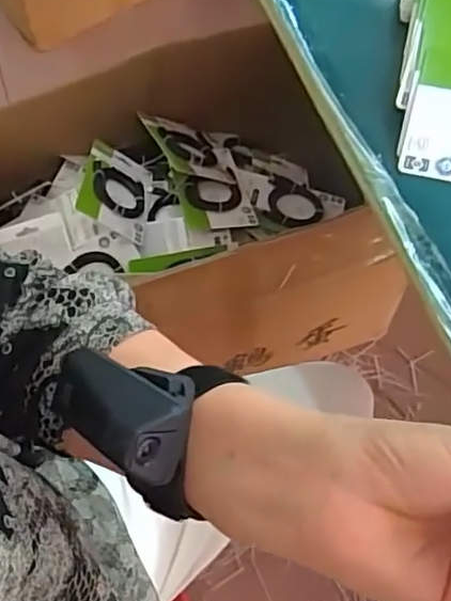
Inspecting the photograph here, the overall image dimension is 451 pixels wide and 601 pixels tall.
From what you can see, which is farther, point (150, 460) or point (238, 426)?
point (238, 426)

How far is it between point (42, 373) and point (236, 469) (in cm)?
11.1

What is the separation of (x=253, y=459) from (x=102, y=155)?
29.28 inches

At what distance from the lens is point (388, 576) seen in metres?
0.23

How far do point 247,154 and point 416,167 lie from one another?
1.909 ft

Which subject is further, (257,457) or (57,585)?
(57,585)

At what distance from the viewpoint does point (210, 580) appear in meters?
1.02

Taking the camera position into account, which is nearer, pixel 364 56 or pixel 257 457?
pixel 257 457

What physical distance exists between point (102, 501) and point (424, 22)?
0.43m

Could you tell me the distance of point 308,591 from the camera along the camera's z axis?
3.289ft

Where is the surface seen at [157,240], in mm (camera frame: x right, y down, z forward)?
(-97, -80, 894)

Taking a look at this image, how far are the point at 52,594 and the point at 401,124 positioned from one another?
0.41 m

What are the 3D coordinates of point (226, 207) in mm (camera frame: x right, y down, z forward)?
(-1, -127, 912)

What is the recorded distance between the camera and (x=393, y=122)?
0.51 m

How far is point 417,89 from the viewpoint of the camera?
0.50 metres

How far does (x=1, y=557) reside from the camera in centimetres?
23.5

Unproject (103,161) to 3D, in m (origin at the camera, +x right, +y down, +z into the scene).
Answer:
(-0.172, -0.189, 0.898)

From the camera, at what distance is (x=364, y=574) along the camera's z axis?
23.4 centimetres

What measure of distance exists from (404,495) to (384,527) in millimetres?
15

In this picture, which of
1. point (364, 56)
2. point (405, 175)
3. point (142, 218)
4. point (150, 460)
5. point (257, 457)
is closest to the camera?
point (150, 460)

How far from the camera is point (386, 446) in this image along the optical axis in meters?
0.24

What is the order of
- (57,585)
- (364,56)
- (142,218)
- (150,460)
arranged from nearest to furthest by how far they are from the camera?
1. (150,460)
2. (57,585)
3. (364,56)
4. (142,218)

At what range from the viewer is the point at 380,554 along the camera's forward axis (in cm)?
23.3
